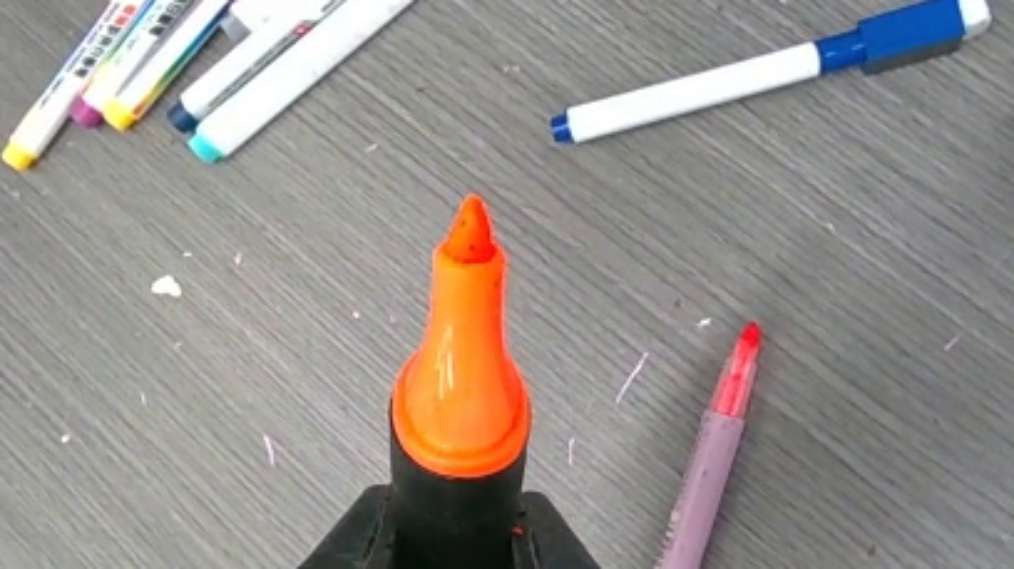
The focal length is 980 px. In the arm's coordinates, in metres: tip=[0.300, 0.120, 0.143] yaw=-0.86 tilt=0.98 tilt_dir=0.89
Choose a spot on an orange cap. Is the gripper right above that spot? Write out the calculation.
Orange cap: pixel (463, 408)
Where the gripper would land: (580, 492)
Gap right in the picture: about 0.013 m (as if seen from straight overhead; perspective puts the point's pixel left of the landing spot)
Gap up in the picture: about 0.013 m
Picture right, in the arm's axes = (cos(yaw), sin(yaw)) = (cos(-0.86), sin(-0.86)) = (0.652, -0.758)
Picture up, in the arm's axes = (-sin(yaw), cos(yaw)) = (0.758, 0.652)
Move = gap right * picture right + gap up * picture up = 0.013 * (0.652, -0.758) + 0.013 * (0.758, 0.652) = (0.018, -0.001) m
Target = tip + move = (0.300, 0.120) + (0.018, -0.001) = (0.318, 0.119) m
Distance to move = sqrt(0.018^2 + (-0.001)^2) = 0.018 m
Lined up (within 0.02 m)? 0.018 < 0.02, so yes
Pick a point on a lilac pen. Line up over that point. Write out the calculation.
Lilac pen: pixel (721, 431)
Where the gripper would land: (580, 492)
Gap right in the picture: about 0.039 m
Gap up in the picture: about 0.016 m
Picture right, in the arm's axes = (cos(yaw), sin(yaw)) = (cos(-0.86), sin(-0.86)) = (0.652, -0.758)
Picture up, in the arm's axes = (-sin(yaw), cos(yaw)) = (0.758, 0.652)
Move = gap right * picture right + gap up * picture up = 0.039 * (0.652, -0.758) + 0.016 * (0.758, 0.652) = (0.038, -0.019) m
Target = tip + move = (0.300, 0.120) + (0.038, -0.019) = (0.338, 0.101) m
Distance to move = sqrt(0.038^2 + (-0.019)^2) = 0.042 m
Lined up before the move (within 0.02 m)? 0.042 >= 0.02, so no
